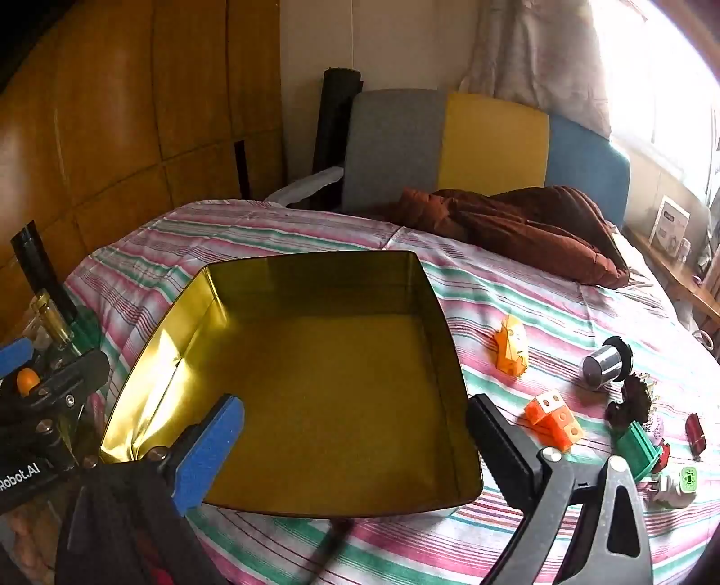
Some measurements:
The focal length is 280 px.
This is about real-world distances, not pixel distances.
(1) Can you measure pixel 318,311 to pixel 379,121?
Solution: Roughly 912 millimetres.
(2) how far behind pixel 318,311, depth-wise, is pixel 201,190?
Solution: I'd say 610 millimetres.
(3) Pixel 532,386 — depth?
Solution: Looks like 236 millimetres.
(4) Which sits closer to the camera, pixel 507,439 or pixel 467,517, in this frame?
Solution: Closer: pixel 507,439
(5) Give the depth of pixel 379,121 relative to the camera.
Solution: Maybe 863 millimetres.
(6) Depth of pixel 479,313 from the viewer?
Solution: Pixel 479,313 sits about 315 millimetres away.
(7) Tell me how far it is between pixel 532,386 and pixel 201,190.
Solution: Roughly 1225 millimetres in a straight line.
